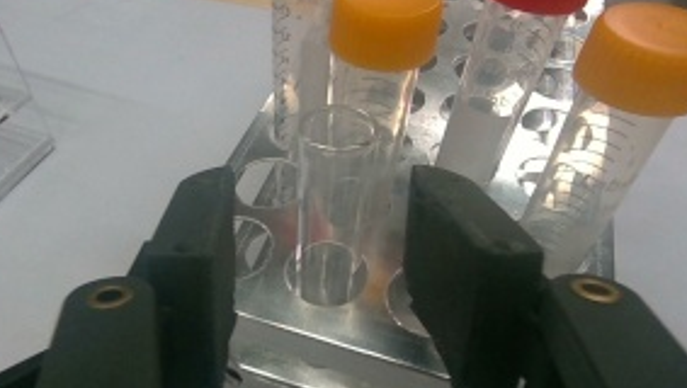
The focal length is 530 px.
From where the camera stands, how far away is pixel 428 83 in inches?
6.93

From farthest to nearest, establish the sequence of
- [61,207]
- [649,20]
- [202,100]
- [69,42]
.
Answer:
1. [69,42]
2. [202,100]
3. [61,207]
4. [649,20]

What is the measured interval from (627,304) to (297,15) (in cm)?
9.3

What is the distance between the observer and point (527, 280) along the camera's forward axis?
0.077 meters

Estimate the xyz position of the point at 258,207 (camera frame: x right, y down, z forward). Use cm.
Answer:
(-2.2, 0.4, 13.6)

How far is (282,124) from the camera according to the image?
15.2 centimetres

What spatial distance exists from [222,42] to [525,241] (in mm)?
286

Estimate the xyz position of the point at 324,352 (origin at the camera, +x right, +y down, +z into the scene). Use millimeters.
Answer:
(-4, 35, 114)

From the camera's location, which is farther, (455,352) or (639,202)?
(639,202)

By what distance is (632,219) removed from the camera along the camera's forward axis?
0.800ft

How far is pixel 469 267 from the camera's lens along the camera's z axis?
7.9 centimetres

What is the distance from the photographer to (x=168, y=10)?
0.353 m

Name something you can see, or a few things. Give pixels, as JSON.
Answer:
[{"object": "uncapped clear tube", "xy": [336, 168]}]

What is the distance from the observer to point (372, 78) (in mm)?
105

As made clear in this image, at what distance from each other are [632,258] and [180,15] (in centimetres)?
29.5

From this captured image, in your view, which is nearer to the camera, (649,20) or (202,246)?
(202,246)

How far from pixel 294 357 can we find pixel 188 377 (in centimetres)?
4.6

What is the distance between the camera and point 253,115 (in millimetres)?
278
